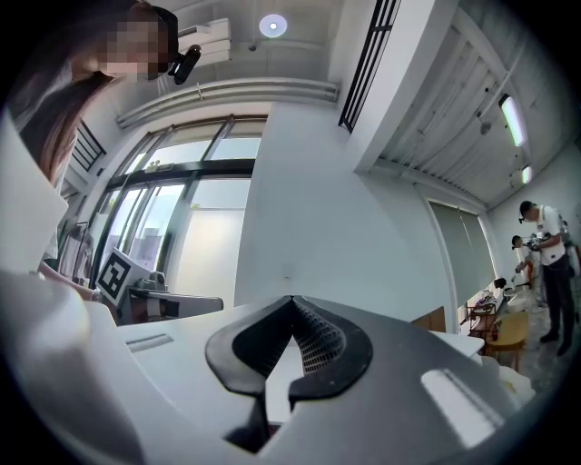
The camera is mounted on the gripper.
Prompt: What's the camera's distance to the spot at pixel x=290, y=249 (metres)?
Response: 1.059 metres

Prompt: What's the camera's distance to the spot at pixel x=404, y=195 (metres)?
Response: 1.496 metres

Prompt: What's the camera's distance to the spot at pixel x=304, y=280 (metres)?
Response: 0.971 metres

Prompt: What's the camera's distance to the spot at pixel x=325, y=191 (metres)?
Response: 1.344 metres

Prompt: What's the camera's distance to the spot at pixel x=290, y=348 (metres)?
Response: 0.688 metres

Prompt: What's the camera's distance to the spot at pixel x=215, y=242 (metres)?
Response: 1.350 metres

